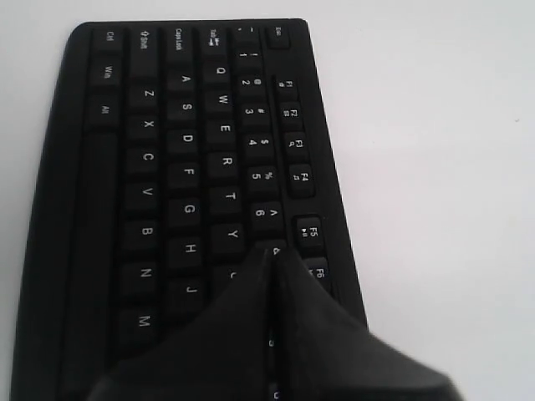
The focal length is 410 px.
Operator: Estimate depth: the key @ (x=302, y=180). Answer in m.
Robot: Roughly 0.200 m
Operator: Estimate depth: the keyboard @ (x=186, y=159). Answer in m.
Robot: Roughly 0.203 m
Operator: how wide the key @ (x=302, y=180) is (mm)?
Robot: Roughly 12 mm
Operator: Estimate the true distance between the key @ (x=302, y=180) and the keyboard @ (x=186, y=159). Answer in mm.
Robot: Roughly 58 mm
